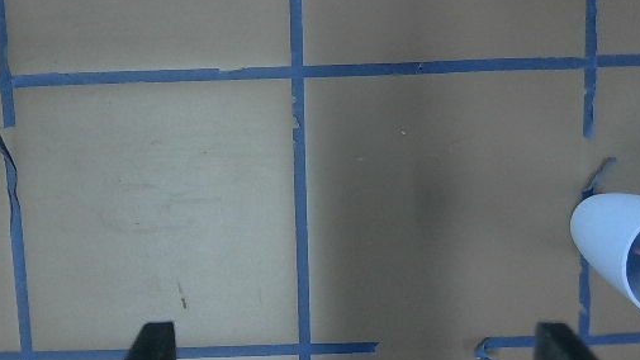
From the end effector fingertips to the cup located at [612, 225] it is 33cm.
